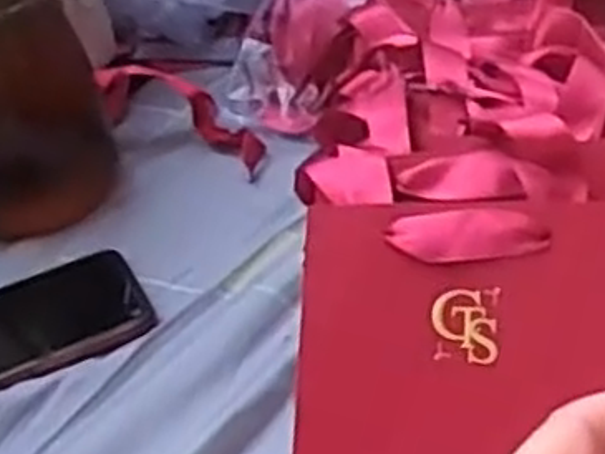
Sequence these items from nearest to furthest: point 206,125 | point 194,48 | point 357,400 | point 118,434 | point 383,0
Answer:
point 357,400
point 118,434
point 383,0
point 206,125
point 194,48

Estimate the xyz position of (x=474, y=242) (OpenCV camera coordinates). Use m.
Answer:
(0.070, 0.006, 0.437)

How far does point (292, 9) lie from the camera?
688 mm

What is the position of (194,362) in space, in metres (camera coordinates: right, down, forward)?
(-0.053, 0.067, 0.537)

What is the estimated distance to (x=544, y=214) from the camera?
0.44 m

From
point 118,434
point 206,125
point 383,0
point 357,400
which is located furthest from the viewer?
point 206,125

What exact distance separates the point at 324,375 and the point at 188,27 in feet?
1.29

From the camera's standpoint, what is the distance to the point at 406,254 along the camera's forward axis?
448mm

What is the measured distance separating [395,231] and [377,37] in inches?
7.17

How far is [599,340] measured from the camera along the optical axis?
0.42 meters

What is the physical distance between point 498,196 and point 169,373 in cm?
18.5

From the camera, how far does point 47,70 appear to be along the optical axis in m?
0.64

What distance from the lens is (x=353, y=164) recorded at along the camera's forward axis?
0.48 m

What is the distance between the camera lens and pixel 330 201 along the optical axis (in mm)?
469

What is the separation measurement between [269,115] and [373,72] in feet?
0.39

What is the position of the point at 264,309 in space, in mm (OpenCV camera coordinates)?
(-20, 43, 563)

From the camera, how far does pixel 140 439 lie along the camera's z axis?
1.632 feet

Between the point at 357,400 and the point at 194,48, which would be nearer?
the point at 357,400

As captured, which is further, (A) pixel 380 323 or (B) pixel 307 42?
(B) pixel 307 42

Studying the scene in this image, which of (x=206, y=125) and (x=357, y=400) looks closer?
(x=357, y=400)

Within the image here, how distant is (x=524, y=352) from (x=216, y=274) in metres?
0.21

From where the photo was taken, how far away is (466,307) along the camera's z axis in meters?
0.44

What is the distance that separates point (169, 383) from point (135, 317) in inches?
1.98
